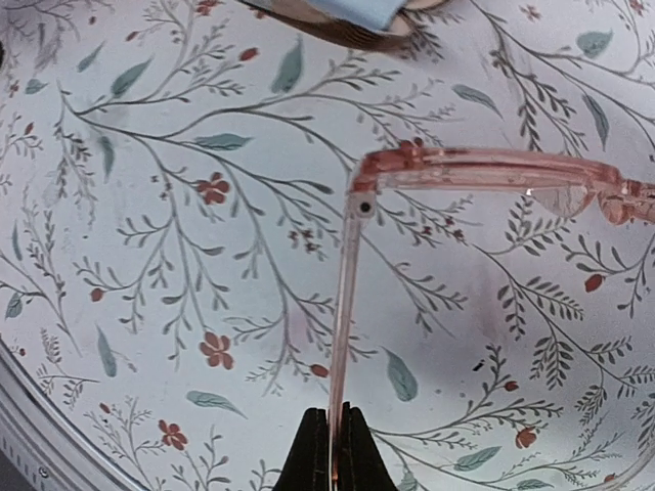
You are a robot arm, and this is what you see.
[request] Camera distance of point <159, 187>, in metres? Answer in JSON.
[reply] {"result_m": 0.153}
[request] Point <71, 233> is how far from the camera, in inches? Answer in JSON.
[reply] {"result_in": 6.4}
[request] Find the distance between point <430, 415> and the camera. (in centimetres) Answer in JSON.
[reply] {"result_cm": 13.8}
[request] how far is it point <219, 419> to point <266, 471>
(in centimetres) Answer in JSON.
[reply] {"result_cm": 3.6}
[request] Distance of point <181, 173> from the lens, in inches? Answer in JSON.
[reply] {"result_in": 6.0}
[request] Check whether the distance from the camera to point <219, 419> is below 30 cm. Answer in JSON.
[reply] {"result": true}
